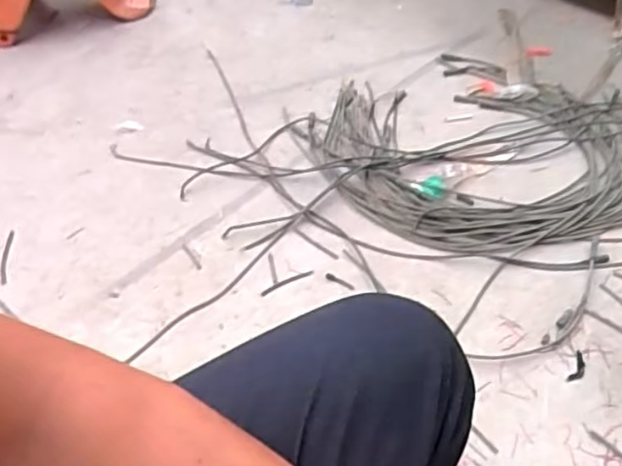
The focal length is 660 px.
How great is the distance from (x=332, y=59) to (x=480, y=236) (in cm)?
49.7

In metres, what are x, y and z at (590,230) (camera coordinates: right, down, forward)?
(0.378, -0.003, 0.854)

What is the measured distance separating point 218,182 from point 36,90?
0.410 meters

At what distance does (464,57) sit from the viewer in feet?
3.723

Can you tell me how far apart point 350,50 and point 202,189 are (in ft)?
1.350

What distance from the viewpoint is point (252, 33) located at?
121.0 centimetres

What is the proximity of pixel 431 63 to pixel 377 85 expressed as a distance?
0.341 feet

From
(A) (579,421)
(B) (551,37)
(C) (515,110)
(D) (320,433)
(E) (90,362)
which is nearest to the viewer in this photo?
(E) (90,362)

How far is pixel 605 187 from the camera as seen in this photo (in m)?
0.901

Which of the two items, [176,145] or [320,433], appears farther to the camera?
[176,145]

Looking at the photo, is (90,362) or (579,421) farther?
(579,421)

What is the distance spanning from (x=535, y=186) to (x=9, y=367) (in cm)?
79.2

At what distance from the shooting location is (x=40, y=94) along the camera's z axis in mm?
1163

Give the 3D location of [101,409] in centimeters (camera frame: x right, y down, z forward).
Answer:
(-8.6, 7.3, 28.5)

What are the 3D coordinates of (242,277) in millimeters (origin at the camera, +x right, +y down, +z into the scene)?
(-86, 57, 857)

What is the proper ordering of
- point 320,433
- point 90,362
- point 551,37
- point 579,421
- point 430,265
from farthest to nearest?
point 551,37 → point 430,265 → point 579,421 → point 320,433 → point 90,362

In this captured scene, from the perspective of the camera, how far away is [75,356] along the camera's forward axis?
29.9cm

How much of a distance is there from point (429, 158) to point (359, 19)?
42.5cm

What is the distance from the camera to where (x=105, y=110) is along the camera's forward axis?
1110mm

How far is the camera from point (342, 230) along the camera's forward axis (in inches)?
35.26

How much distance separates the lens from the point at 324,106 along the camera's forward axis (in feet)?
3.607

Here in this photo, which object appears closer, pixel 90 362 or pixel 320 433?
pixel 90 362

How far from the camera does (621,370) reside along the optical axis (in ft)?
2.363
